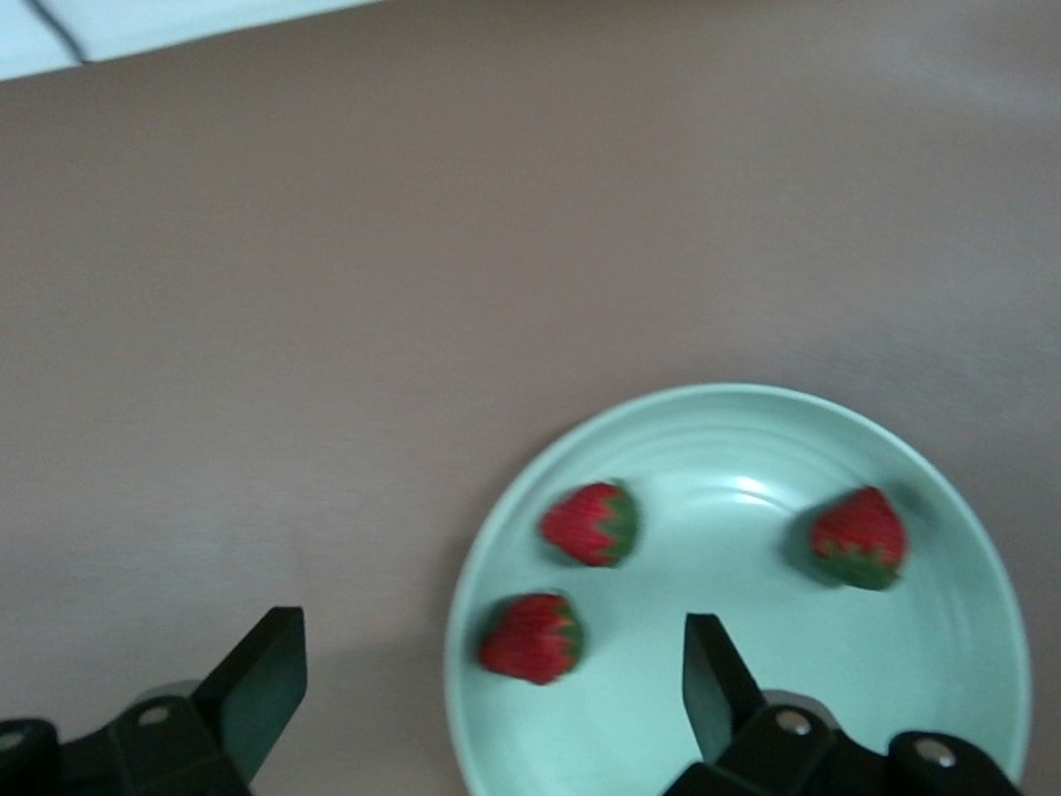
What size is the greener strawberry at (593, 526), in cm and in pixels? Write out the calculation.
Physical size ≈ 3.0 cm
Edge pixels: (567, 553), (628, 492)
Size in the image = sqrt((628 - 567)^2 + (553 - 492)^2) = 86 px
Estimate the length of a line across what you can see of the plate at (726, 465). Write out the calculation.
Physical size ≈ 19.2 cm
Edge pixels: (453, 600), (1004, 575)
Size in the image = sqrt((1004 - 453)^2 + (600 - 575)^2) = 552 px
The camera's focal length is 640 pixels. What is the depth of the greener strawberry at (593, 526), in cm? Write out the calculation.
Distance = focal length * physical size / size in the image = 640 * 3.0 / 86 = 22.3 cm
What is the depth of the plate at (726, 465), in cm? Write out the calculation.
Distance = focal length * physical size / size in the image = 640 * 19.2 / 552 = 22.3 cm
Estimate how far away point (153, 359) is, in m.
0.259
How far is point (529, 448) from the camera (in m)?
0.255
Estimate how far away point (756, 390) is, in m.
0.229
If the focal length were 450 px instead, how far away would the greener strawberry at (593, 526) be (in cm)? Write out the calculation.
Distance = focal length * physical size / size in the image = 450 * 3.0 / 86 = 15.7 cm
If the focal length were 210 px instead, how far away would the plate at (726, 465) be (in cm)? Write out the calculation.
Distance = focal length * physical size / size in the image = 210 * 19.2 / 552 = 7.3 cm
